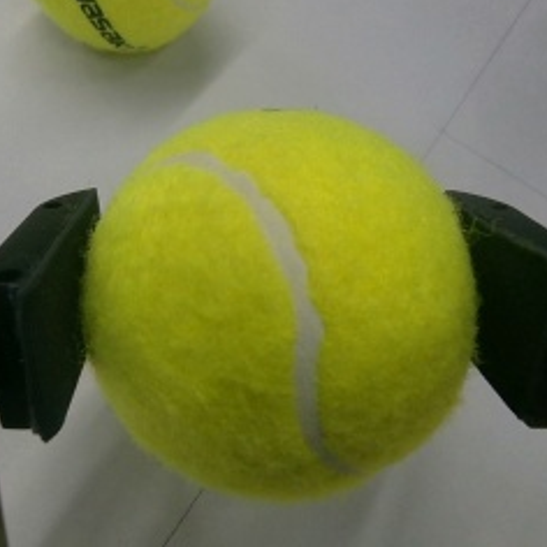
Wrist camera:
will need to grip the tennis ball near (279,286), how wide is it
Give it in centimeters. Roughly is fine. 7 centimeters
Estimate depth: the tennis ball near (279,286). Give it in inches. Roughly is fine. 3 inches
